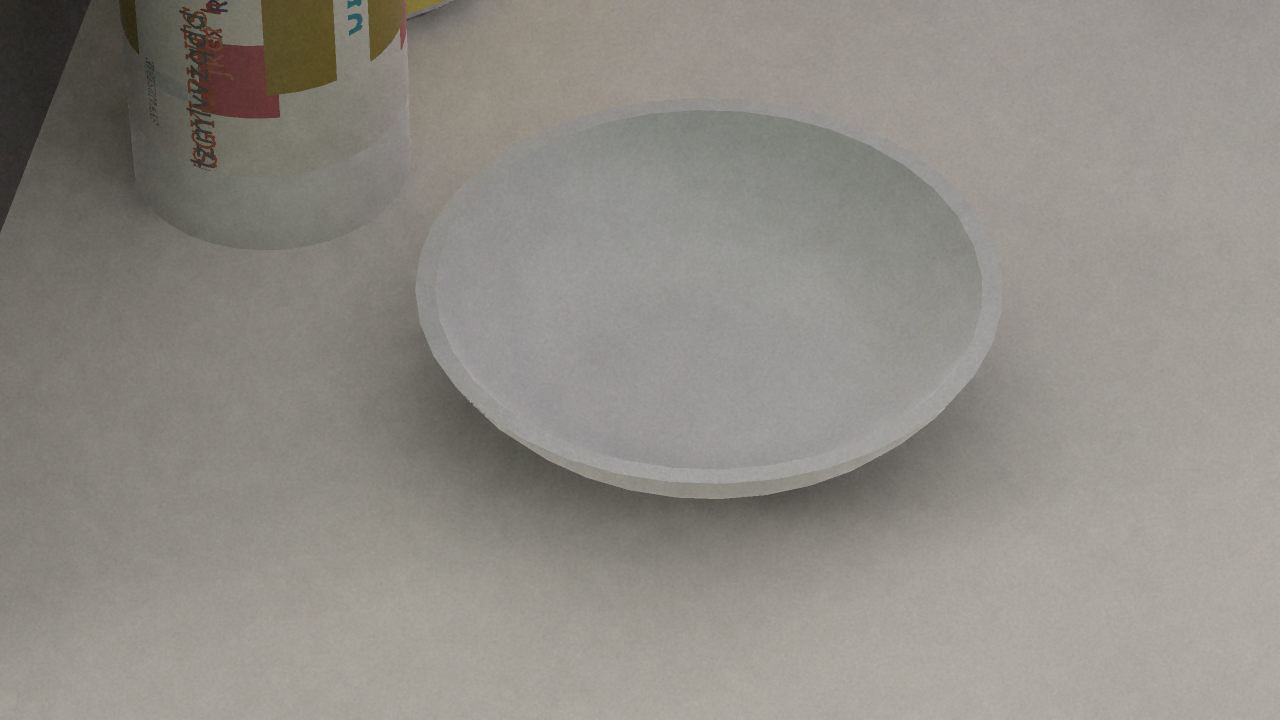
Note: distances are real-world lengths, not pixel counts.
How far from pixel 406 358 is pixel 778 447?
0.202 ft

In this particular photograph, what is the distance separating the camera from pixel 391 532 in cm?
76.2

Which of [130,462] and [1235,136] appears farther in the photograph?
[1235,136]

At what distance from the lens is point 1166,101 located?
32.94 inches

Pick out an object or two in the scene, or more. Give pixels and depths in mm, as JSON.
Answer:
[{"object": "bowl", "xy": [709, 296], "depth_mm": 795}]

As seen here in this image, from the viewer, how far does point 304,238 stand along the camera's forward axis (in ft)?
2.653

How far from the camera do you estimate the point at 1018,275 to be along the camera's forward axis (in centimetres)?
80.5

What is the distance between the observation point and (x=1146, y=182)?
2.695 ft

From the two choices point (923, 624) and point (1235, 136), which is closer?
point (923, 624)

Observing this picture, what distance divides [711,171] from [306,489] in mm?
86

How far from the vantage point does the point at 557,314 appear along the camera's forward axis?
791 mm

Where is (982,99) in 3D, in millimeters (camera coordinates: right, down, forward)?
(55, -42, 837)

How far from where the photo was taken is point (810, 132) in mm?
801

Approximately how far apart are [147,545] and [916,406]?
4.52 inches

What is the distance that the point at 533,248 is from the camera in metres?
0.795

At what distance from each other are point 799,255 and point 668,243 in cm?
2.0

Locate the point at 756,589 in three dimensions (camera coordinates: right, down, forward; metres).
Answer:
(0.017, 0.033, 0.753)
